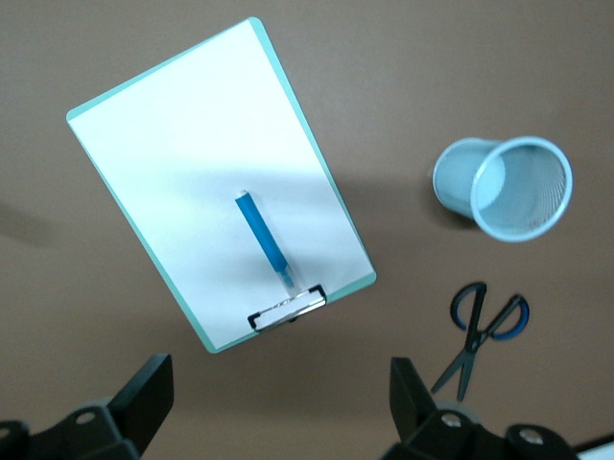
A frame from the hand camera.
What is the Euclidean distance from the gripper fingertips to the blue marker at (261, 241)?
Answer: 24.8 cm.
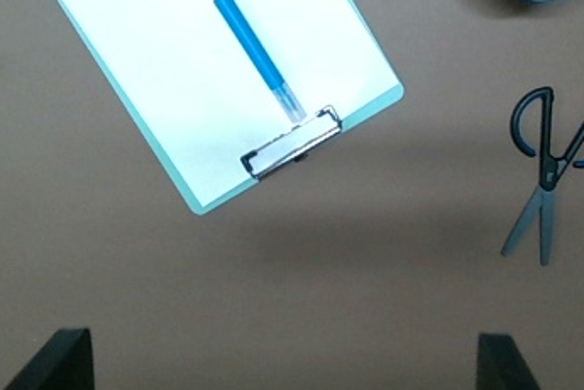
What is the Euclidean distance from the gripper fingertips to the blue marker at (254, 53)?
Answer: 41.9 cm.
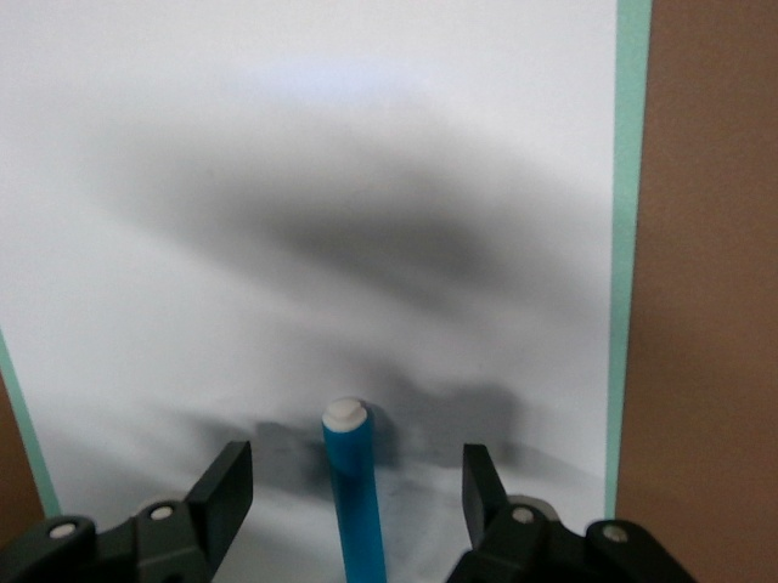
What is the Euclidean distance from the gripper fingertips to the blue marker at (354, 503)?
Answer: 1.4 cm.
